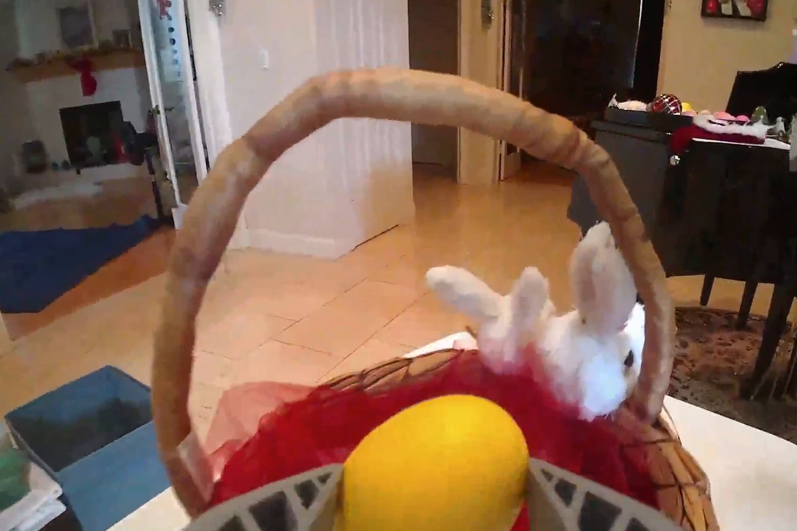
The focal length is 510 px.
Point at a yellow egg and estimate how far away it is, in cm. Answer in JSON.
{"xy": [434, 481], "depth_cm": 11.4}
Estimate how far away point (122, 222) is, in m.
3.939
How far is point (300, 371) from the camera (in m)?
2.032
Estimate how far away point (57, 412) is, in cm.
131.2
